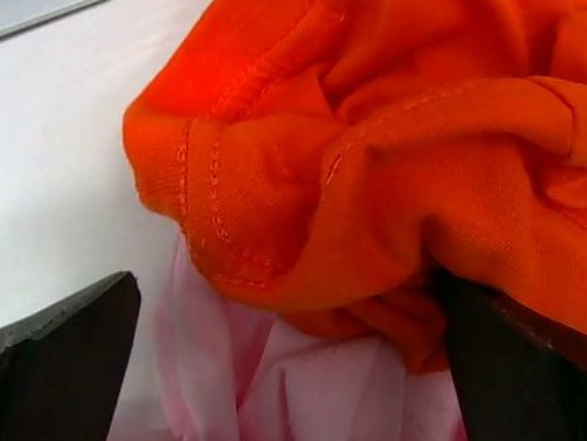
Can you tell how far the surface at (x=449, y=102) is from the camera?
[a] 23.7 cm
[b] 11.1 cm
[b]
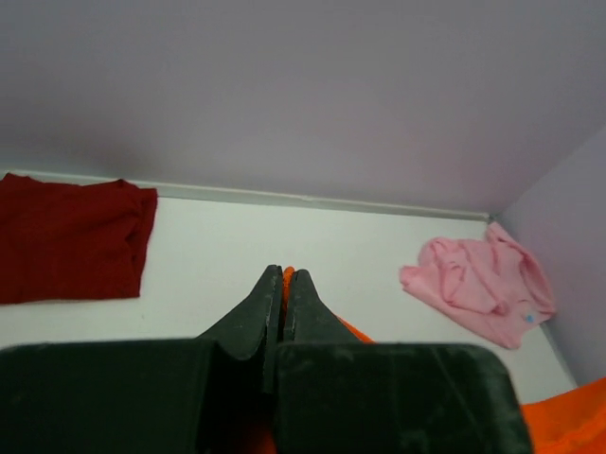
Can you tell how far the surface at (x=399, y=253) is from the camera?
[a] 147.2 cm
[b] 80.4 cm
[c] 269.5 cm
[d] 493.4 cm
[b]
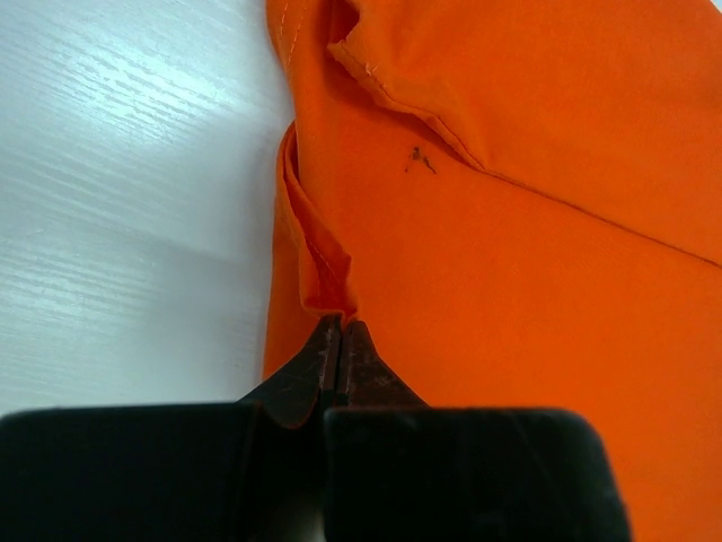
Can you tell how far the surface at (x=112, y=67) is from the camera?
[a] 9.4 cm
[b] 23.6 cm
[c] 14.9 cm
[c]
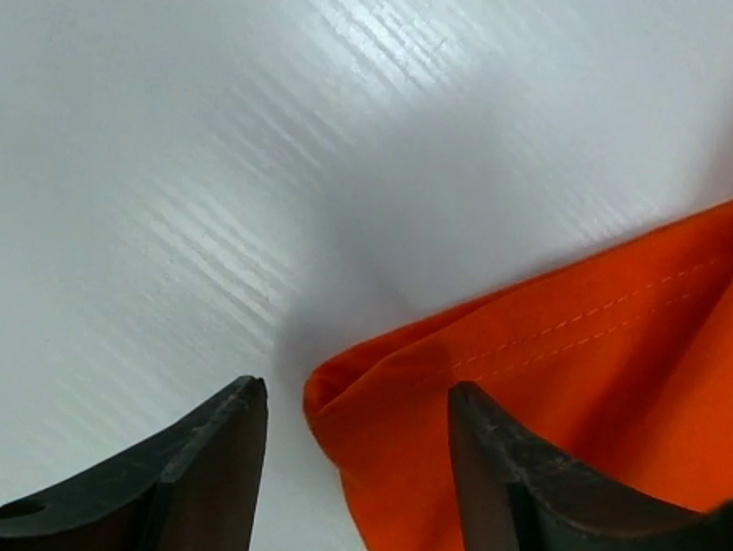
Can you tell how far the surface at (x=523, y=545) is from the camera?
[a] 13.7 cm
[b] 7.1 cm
[b]
